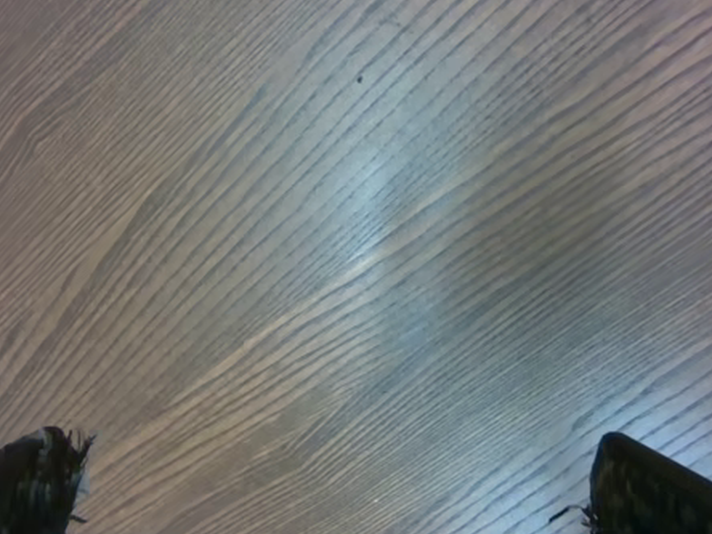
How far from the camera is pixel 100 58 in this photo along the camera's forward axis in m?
0.343

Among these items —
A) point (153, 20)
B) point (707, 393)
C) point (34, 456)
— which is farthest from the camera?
point (153, 20)

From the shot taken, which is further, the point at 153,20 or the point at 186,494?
the point at 186,494

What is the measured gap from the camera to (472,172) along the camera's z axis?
12.39 inches

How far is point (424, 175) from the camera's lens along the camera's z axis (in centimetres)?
32.0

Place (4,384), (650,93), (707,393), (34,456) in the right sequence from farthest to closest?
(4,384) → (707,393) → (650,93) → (34,456)

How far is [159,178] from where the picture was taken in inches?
13.78

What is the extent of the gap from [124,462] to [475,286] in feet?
0.970

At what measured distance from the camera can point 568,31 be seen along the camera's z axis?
293mm

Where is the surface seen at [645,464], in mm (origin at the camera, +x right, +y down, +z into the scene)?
(46, 31, 82)

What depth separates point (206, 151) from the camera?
34.1 centimetres

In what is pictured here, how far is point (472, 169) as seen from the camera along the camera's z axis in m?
0.314

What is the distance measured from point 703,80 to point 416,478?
0.294 m

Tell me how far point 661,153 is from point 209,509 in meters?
0.385

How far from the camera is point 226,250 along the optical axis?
35.0 cm

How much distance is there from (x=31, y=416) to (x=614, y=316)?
1.411 feet

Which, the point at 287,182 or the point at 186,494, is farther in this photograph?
the point at 186,494

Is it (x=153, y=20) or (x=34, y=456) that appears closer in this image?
(x=34, y=456)

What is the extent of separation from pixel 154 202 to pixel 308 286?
4.79 inches

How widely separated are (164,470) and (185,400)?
62mm

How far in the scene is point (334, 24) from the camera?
1.031 feet

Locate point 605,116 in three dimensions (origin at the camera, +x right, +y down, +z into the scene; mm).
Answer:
(141, -85, 297)

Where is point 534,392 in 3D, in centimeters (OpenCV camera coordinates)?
(11.2, 7.9, 32.9)
